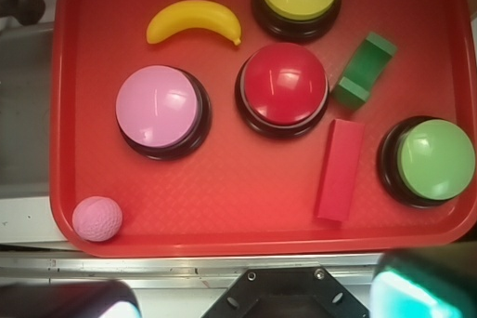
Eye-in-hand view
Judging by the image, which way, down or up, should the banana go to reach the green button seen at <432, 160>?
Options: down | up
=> down
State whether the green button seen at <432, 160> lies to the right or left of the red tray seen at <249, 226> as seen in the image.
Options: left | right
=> right
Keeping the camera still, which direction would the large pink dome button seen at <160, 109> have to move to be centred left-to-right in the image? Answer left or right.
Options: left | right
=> right
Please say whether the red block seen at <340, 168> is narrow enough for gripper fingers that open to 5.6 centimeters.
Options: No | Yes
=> Yes
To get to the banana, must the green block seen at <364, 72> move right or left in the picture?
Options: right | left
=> left
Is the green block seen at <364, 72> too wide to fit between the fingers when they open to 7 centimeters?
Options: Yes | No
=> No
